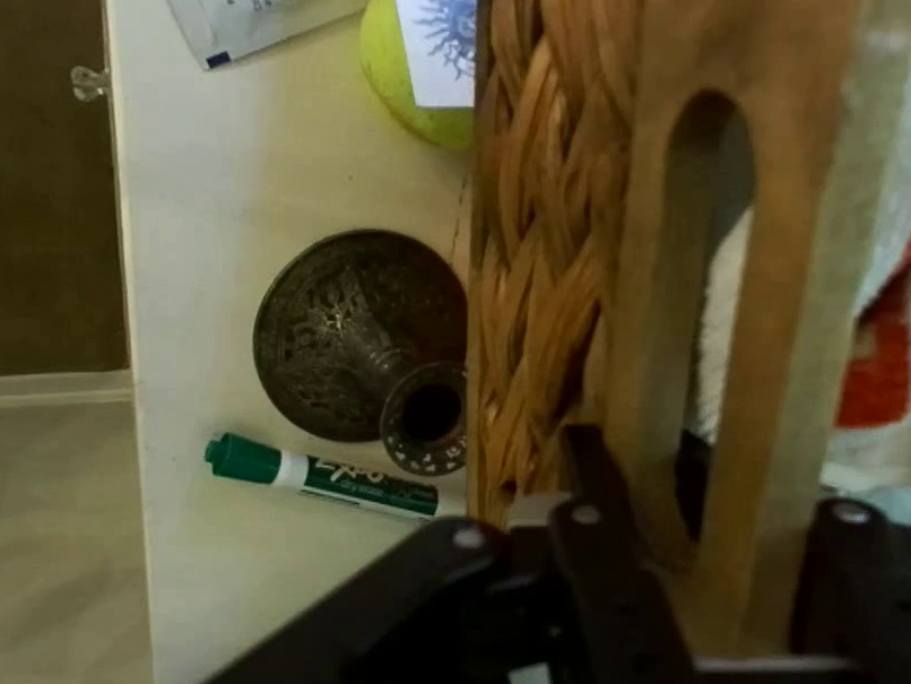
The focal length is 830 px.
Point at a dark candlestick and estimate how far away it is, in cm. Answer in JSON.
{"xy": [358, 335], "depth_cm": 32.3}
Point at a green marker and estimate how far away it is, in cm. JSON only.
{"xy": [326, 477], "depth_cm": 35.0}
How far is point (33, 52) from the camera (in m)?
1.17
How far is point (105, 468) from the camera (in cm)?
109.2
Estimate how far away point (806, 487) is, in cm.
10.8
